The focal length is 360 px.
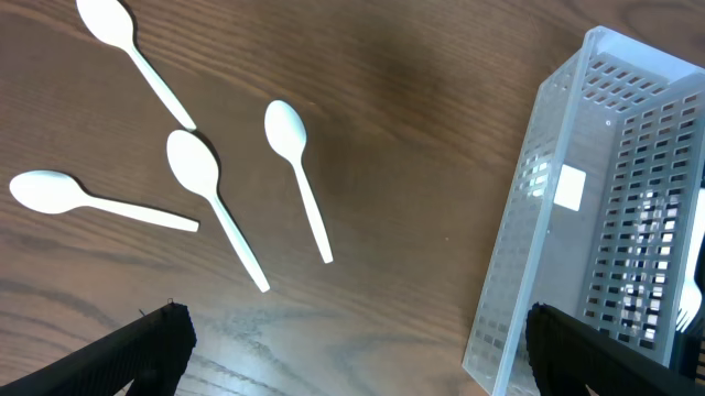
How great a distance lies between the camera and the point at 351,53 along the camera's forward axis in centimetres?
37.7

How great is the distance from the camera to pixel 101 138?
1.091ft

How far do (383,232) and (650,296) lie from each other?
0.767 feet

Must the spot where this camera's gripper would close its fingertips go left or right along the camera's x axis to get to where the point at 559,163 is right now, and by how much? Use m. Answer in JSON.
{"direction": "right", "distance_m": 0.166}

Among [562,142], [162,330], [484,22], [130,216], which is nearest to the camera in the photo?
[162,330]

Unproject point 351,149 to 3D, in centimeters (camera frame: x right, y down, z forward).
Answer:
(-0.3, -5.0, 36.1)

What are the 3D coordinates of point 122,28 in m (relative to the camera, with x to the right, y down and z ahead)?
(-0.227, -0.167, 0.346)

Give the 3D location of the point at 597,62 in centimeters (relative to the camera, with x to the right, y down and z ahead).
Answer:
(23.4, -13.2, 34.1)

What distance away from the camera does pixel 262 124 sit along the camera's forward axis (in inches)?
13.92

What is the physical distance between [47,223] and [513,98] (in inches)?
18.74

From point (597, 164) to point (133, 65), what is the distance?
1.622ft

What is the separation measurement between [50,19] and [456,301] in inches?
18.96

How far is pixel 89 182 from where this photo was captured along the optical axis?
0.326 metres

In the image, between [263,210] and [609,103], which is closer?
[263,210]

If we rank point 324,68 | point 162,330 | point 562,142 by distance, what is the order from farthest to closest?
point 324,68 → point 562,142 → point 162,330

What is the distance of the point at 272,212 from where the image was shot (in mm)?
343

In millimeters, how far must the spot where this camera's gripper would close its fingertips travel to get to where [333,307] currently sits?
252

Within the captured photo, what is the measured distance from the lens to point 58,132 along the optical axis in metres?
0.329

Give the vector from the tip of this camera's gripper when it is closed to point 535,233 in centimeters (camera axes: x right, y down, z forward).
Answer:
(14.5, -0.6, 18.8)

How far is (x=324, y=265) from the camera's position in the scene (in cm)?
34.2

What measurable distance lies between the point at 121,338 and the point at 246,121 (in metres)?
0.304

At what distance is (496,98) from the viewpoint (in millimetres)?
391

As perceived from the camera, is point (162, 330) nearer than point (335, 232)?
Yes

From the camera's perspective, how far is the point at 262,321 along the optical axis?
0.328m

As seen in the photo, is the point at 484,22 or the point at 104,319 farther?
the point at 484,22

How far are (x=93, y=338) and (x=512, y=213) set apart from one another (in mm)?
400

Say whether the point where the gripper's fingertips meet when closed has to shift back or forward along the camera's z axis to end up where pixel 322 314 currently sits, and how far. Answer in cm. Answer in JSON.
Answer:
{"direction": "forward", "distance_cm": 24.0}
